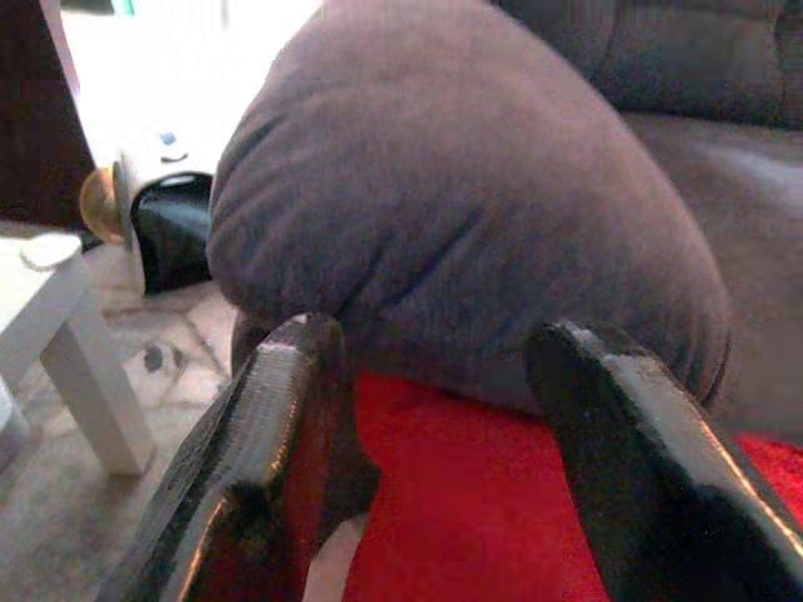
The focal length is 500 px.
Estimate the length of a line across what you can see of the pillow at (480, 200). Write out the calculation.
Physical size: about 22.0 cm
Edges: (236, 132), (716, 266)
Apparent size = sqrt((716 - 236)^2 + (266 - 132)^2) = 498 px
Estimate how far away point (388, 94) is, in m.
0.199
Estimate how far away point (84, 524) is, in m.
0.615
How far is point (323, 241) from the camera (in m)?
0.171
